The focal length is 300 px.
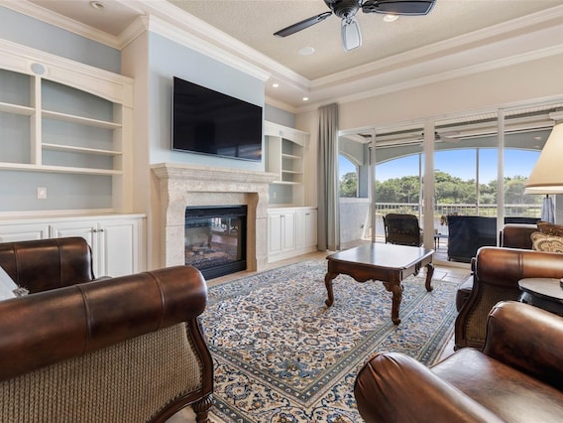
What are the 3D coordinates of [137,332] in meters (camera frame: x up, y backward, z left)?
(-0.43, -1.05, 0.52)

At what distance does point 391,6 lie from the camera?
2.40 metres

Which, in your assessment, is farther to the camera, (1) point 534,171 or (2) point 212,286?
(2) point 212,286

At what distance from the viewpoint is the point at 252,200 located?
4.36 meters

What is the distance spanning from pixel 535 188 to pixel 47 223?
3.57 meters

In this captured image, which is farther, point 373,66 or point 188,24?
point 373,66

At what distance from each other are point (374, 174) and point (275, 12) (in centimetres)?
316

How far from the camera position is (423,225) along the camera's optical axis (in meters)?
4.91

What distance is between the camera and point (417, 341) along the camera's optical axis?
222cm

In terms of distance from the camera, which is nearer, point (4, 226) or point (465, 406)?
point (465, 406)

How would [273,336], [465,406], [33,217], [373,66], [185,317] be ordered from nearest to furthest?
[465,406]
[185,317]
[273,336]
[33,217]
[373,66]

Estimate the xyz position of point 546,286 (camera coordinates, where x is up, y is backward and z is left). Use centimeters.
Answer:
(-36, -149, -129)

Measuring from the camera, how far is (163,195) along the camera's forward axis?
3286 millimetres

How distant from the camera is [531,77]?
4.00m

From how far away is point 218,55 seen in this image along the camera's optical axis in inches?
154

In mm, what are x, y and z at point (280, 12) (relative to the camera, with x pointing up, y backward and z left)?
(2207, -3296, 20)

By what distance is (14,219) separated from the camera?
8.08ft

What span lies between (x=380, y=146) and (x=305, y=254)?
2.37 meters

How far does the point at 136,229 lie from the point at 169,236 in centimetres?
37

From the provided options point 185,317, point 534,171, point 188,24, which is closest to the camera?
point 185,317

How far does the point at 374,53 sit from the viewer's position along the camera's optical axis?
4267mm

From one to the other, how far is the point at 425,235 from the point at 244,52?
390 centimetres

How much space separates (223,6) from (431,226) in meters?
4.20
